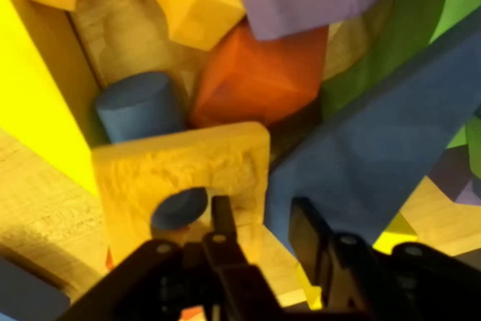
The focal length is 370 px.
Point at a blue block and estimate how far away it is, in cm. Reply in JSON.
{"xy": [361, 163], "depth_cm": 13.9}
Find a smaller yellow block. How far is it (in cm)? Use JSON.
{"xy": [399, 234], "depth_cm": 20.5}
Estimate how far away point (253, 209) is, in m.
0.162
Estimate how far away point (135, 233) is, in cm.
15.5
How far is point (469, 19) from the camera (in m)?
0.113
